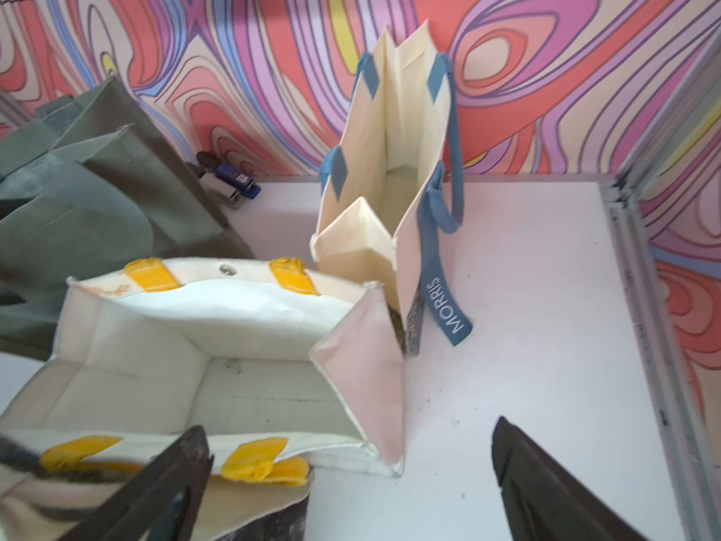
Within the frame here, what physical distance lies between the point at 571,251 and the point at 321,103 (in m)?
0.47

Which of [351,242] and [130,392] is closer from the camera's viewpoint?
[351,242]

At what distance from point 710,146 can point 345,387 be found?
529 millimetres

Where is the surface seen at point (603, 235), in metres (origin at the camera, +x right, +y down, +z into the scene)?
(0.378, -0.052, 0.476)

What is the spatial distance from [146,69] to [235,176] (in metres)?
0.22

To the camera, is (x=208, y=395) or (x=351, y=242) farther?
(x=208, y=395)

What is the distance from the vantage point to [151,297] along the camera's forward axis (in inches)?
12.88

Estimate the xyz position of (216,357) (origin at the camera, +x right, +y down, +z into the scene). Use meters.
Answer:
(-0.233, 0.130, 0.484)

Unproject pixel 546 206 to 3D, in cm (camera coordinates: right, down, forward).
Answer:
(31.2, -10.0, 51.3)

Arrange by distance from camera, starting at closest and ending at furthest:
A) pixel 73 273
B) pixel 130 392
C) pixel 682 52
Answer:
pixel 73 273, pixel 130 392, pixel 682 52

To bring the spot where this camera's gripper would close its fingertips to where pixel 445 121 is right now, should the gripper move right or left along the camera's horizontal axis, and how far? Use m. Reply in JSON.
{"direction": "right", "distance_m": 0.086}

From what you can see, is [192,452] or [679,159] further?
[679,159]

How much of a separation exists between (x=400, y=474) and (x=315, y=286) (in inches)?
10.21

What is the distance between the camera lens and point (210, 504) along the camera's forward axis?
8.98 inches

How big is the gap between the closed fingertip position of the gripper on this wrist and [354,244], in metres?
0.19

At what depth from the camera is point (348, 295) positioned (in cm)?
25.9

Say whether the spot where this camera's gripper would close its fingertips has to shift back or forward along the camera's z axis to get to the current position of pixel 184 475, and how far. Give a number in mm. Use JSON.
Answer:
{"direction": "back", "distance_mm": 17}

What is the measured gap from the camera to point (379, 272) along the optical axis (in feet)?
0.97

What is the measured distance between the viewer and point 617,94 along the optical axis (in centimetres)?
44.3

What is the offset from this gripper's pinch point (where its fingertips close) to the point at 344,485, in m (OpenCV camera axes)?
(-0.020, 0.199, 0.282)

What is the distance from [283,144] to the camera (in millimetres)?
627

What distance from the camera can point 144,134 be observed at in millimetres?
331

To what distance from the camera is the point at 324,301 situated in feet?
0.94

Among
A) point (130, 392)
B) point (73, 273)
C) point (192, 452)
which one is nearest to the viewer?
point (192, 452)

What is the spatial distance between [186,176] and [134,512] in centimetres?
39.8

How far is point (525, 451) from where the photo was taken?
0.266 feet

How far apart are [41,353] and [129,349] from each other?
10.5 cm
